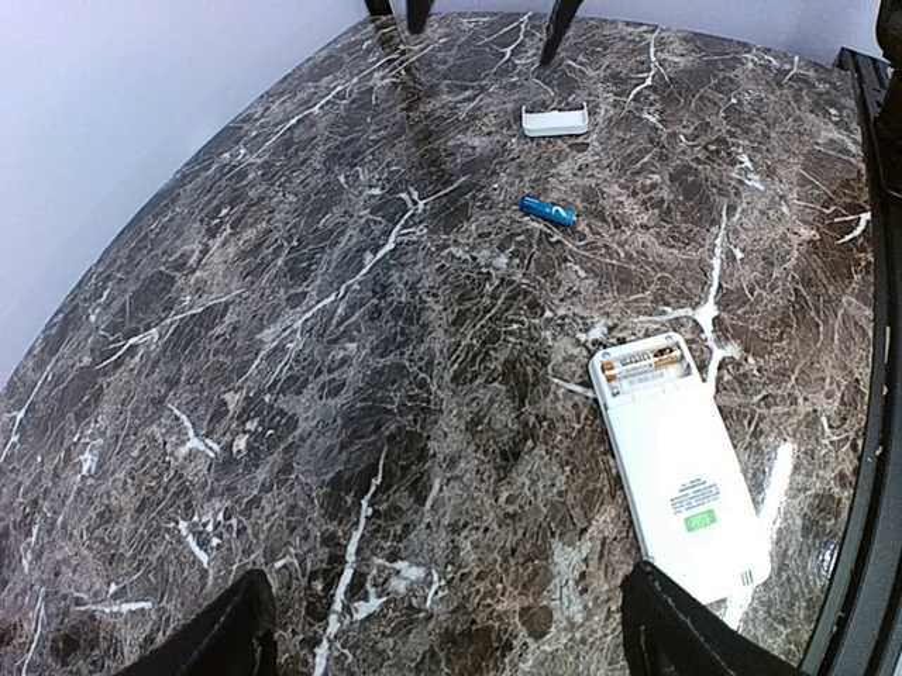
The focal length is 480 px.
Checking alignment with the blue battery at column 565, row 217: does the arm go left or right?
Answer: right
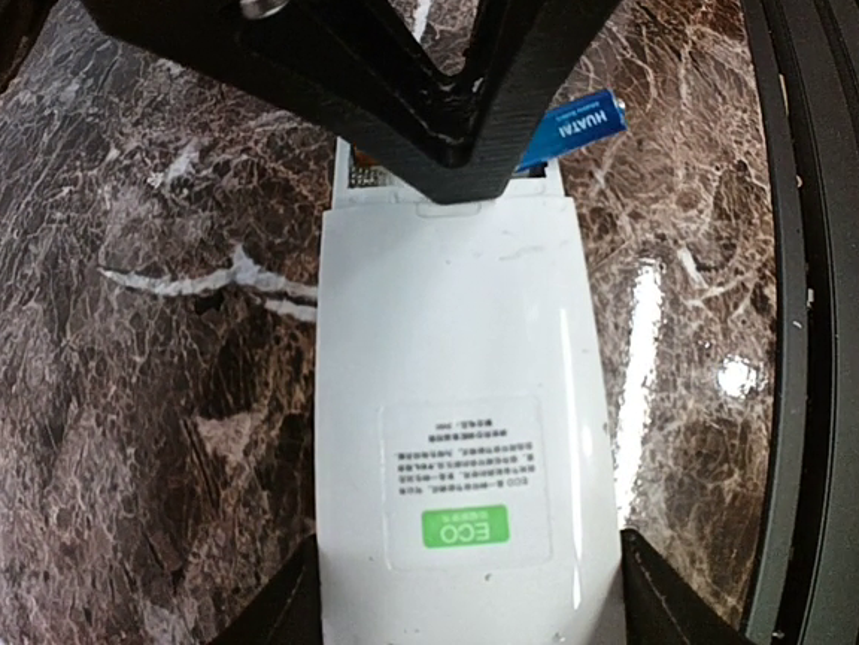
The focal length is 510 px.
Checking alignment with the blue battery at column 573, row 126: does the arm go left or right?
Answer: right
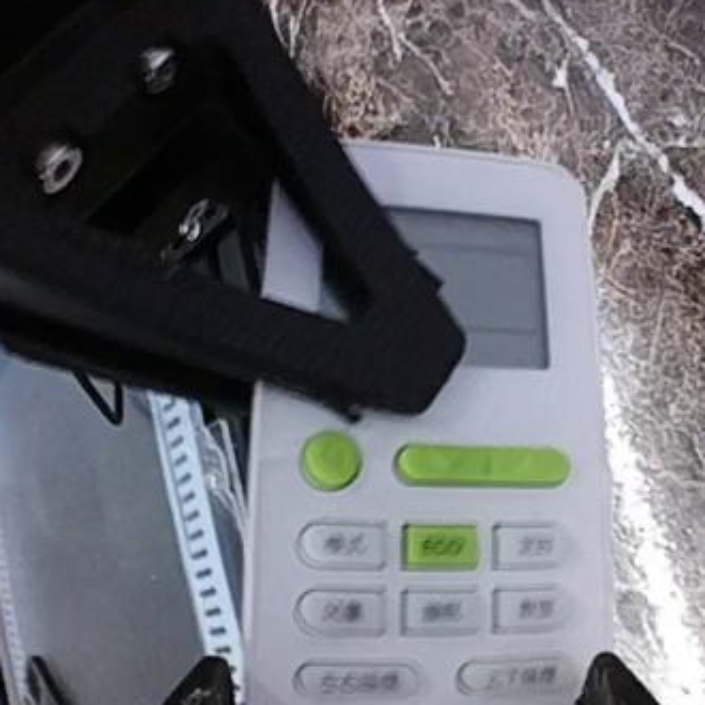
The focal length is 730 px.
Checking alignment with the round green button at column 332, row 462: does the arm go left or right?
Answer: left
